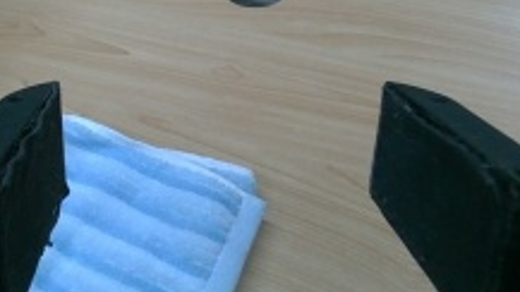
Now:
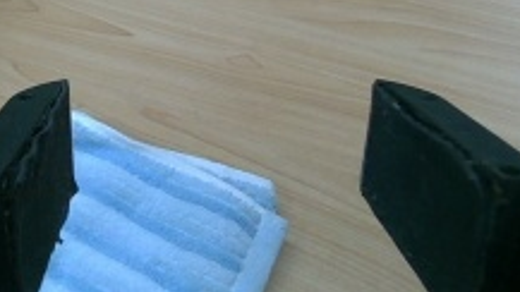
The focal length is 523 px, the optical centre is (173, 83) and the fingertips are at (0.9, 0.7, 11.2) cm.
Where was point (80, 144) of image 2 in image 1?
[85, 145]
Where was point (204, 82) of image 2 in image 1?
[193, 91]
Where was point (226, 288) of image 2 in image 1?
[213, 256]
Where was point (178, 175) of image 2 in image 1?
[171, 167]
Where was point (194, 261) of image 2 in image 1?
[186, 237]
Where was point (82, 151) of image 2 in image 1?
[87, 151]
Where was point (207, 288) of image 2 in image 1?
[197, 257]
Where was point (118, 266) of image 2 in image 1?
[122, 243]
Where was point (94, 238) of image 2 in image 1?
[100, 221]
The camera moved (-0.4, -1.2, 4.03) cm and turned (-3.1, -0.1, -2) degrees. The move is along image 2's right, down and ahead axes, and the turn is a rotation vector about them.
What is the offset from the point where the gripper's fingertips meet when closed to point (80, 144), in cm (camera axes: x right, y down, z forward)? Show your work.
Match in image 1: (85, 145)
Lens distortion: small
Without the rotation = (85, 145) rotated by (3.1, 0.1, 2) degrees = (85, 113)
Shift in y = 113 − 144 = -31 px
Pixels from centre = 113 − 83 = 30 px
Depth = (focal length × move down − pixels from centre × move ahead) ÷ shift = (523 × (-1.2) − 30 × 4.03) ÷ (-31) = (-627.6 − 120.9) ÷ (-31) = -748.5 ÷ (-31) = 24.1 cm
Right of the camera = (x − centre x) × depth ÷ focal length = (80 − 173) × 24.1 ÷ 523 = -4.3 cm
Down from the camera = (y − centre y) × depth ÷ focal length = (144 − 83) × 24.1 ÷ 523 = 2.8 cm
From the fingertips = (right, down, depth) − fingertips = (-4.3, 2.8, 24.1) − (0.9, 0.7, 11.2) = (-5.2, 2.1, 12.9) cm
Is that point where the fingertips would close? no
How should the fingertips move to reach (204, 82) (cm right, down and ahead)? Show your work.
Match in image 1: (193, 91)
Lens distortion: small
Without the rotation = (193, 91) rotated by (3.1, 0.1, 2) degrees = (194, 63)
Shift in y = 63 − 82 = -19 px
Pixels from centre = 63 − 83 = -20 px
Depth = (focal length × move down − pixels from centre × move ahead) ÷ shift = (523 × (-1.2) − (-20) × 4.03) ÷ (-19) = (-627.6 − (-80.6)) ÷ (-19) = -547 ÷ (-19) = 28.8 cm
Right of the camera = (x − centre x) × depth ÷ focal length = (204 − 173) × 28.8 ÷ 523 = 1.7 cm
Down from the camera = (y − centre y) × depth ÷ focal length = (82 − 83) × 28.8 ÷ 523 = -0.1 cm
From the fingertips = (right, down, depth) − fingertips = (1.7, -0.1, 28.8) − (0.9, 0.7, 11.2) = (0.8, -0.8, 17.6) cm
Is that point where the fingertips would close? no
